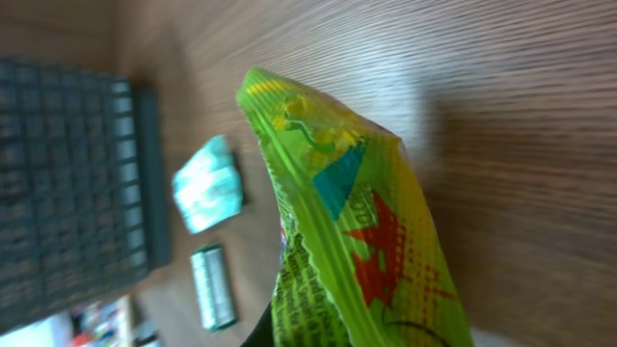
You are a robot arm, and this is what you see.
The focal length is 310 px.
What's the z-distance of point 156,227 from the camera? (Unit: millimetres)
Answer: 517
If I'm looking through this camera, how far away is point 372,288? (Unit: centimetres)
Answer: 6.6
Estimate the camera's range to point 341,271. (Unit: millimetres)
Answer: 67
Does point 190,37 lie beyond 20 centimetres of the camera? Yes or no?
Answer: yes
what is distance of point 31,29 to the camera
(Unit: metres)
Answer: 0.672
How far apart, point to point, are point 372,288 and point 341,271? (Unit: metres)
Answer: 0.007
